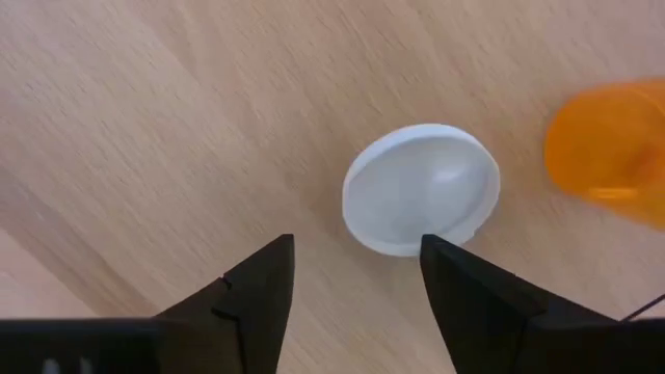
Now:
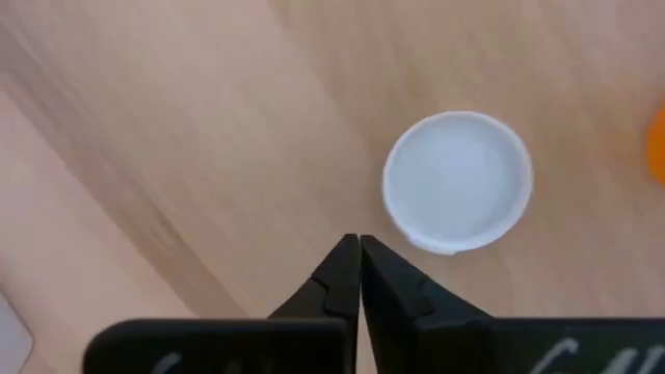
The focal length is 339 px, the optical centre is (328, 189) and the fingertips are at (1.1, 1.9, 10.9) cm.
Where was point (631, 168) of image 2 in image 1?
[535, 179]
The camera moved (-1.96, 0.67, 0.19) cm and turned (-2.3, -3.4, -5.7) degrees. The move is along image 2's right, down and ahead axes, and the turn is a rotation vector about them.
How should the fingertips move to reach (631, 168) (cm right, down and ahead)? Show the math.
In image 1: (535, 179)
Lens distortion: small
With the camera's turn undone = (535, 179) rotated by (2.3, 3.4, 5.7) degrees = (565, 187)
Shift in x = 565 - 631 = -66 px
Pixels from centre = 565 - 328 = 237 px
Depth = (focal length * move right - pixels from centre * move ahead) / shift = (339 * (-1.96) - 237 * 0.19) / (-66) = (-664.44 - 45.03) / (-66) = -709.47 / (-66) = 10.7 cm
Right of the camera = (x - centre x) * depth / focal length = (631 - 328) * 10.7 / 339 = 9.6 cm
Down from the camera = (y - centre y) * depth / focal length = (168 - 189) * 10.7 / 339 = -0.7 cm
From the fingertips = (right, down, depth) - fingertips = (9.6, -0.7, 10.7) - (1.1, 1.9, 10.9) = (8.5, -2.6, -0.2) cm
Between the fingers? no
